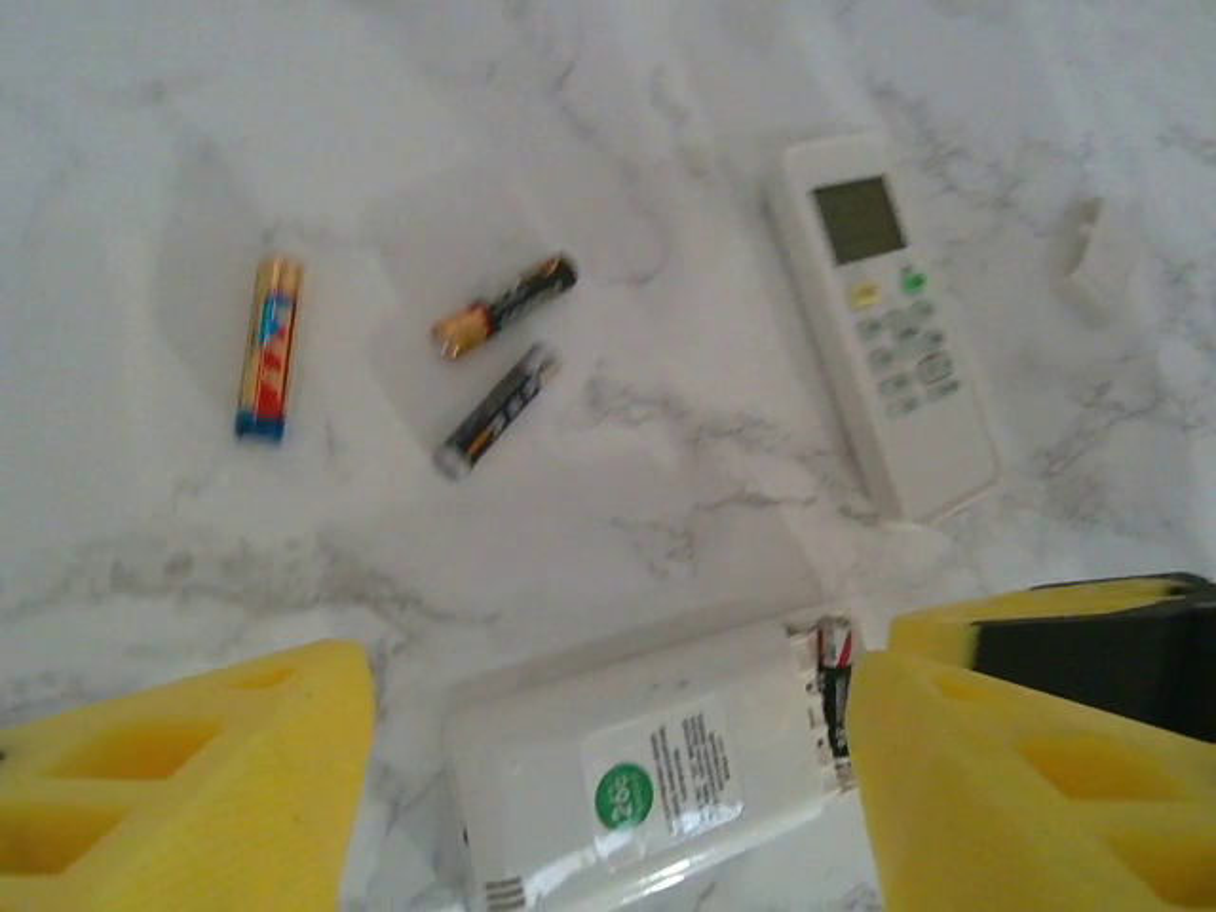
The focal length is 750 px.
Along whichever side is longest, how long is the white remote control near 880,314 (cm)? Approx. 13 centimeters.
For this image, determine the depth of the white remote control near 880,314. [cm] Approx. 24 centimeters.
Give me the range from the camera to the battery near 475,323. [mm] Approx. 187 millimeters.
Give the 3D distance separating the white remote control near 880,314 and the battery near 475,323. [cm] Approx. 14 centimeters.
